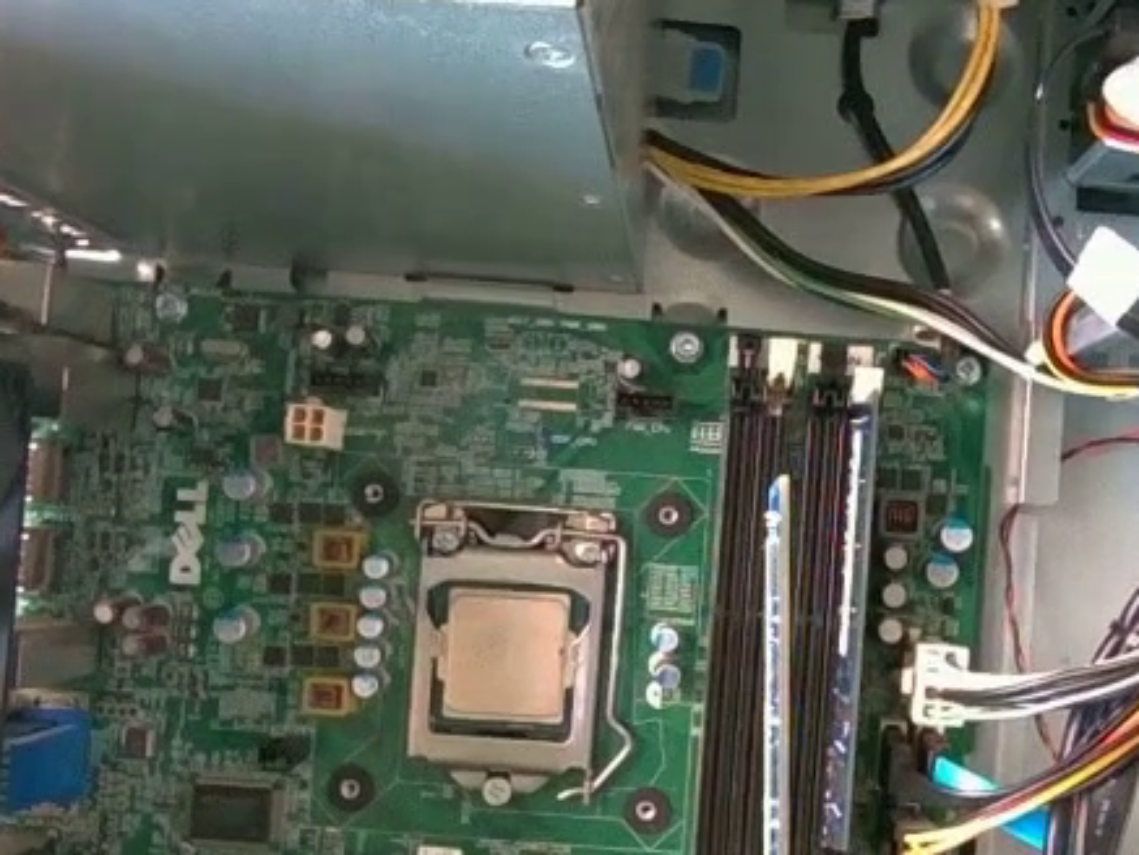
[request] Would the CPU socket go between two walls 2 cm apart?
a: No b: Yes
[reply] a
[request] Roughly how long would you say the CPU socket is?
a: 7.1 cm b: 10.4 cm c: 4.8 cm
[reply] a
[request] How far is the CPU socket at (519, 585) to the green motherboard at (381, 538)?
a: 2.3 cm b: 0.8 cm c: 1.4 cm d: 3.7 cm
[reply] d
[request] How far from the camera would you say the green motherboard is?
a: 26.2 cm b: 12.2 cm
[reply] a
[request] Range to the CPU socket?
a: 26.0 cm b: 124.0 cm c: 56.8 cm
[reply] a
